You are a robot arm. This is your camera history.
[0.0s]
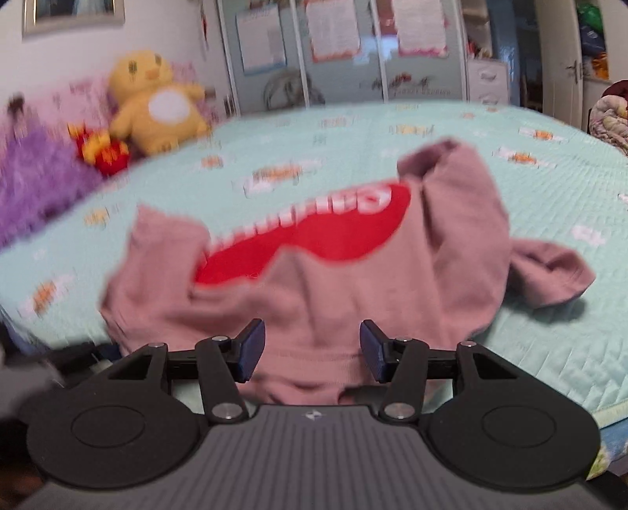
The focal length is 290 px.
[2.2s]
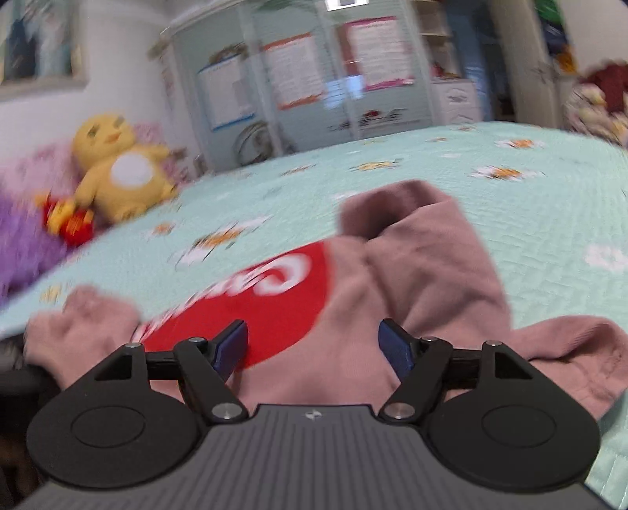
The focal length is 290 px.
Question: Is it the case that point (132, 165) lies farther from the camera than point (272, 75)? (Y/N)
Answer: N.

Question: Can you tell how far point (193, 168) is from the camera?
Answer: ~2.098 m.

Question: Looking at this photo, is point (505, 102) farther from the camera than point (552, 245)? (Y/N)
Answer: Y.

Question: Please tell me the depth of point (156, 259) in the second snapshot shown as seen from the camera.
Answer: ~0.482 m.

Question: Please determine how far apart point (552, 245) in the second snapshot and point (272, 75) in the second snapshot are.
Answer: ~2.478 m.

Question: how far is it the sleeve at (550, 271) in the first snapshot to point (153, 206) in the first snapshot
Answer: ~0.652 m.

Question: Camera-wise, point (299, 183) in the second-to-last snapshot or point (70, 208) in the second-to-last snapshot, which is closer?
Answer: Point (299, 183) in the second-to-last snapshot.

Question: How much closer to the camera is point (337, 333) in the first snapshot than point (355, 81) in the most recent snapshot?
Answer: 1.888 m.

